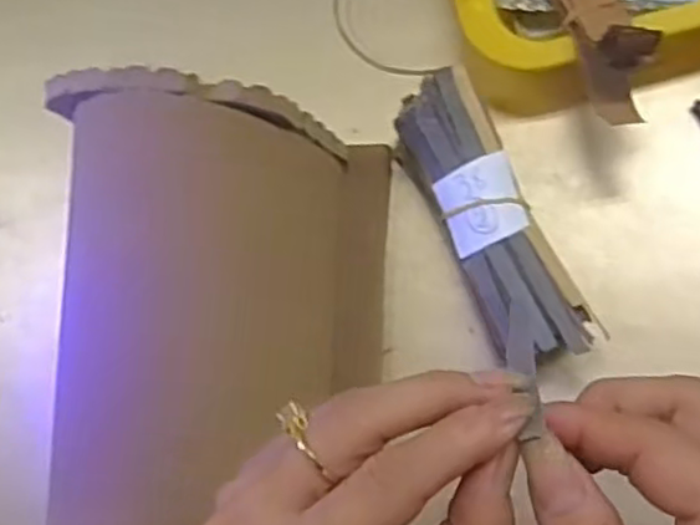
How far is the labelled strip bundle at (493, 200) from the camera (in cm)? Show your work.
Endpoints: (428, 73), (578, 353)
Real size ≈ 15.9 cm
Size in the image = √((578 − 428)² + (353 − 73)²) = 318 px
Focal length ≈ 850 px
Depth = focal length × real size ÷ size in the image = 850 × 15.9 ÷ 318 = 42.5 cm
